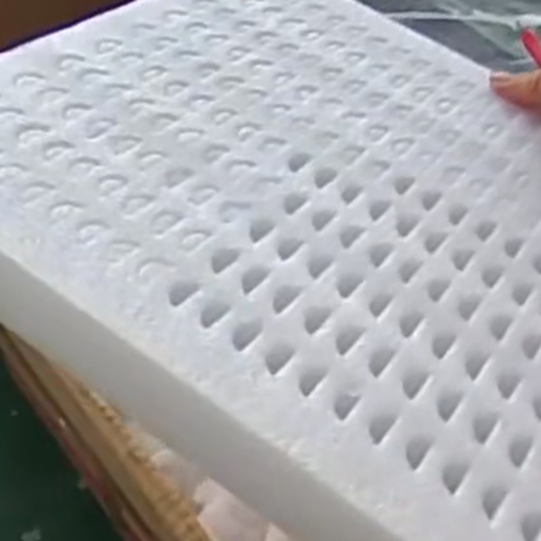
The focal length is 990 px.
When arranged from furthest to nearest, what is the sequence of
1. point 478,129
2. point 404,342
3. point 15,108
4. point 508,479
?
point 478,129 > point 15,108 > point 404,342 > point 508,479

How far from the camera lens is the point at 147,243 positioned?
1.304ft

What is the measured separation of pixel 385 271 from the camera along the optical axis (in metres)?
0.428

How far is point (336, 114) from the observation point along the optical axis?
0.518m

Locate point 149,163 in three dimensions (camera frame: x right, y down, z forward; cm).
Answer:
(-5.4, -4.8, 43.9)

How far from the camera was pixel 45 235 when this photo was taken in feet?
1.253

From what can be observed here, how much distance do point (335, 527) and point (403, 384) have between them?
0.220 feet

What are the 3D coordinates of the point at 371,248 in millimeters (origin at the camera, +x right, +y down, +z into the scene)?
(44, -10, 437)

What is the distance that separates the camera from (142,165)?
0.437m

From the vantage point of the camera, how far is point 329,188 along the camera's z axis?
46.4 cm

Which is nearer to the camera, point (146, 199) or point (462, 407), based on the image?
point (462, 407)

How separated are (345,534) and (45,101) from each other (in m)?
0.240

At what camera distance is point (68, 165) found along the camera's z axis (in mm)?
420

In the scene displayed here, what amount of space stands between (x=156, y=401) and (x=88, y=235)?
3.04 inches

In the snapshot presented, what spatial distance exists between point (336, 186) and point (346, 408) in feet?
0.453

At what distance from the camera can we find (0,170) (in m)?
0.405

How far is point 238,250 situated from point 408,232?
90 mm

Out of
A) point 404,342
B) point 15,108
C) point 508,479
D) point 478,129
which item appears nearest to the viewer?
point 508,479

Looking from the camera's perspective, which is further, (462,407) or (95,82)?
(95,82)

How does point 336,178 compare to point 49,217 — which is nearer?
point 49,217

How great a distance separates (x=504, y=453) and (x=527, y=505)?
0.077 ft

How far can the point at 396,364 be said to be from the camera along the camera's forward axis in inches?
15.21

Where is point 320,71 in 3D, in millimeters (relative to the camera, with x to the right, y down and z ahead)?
(29, -112, 550)
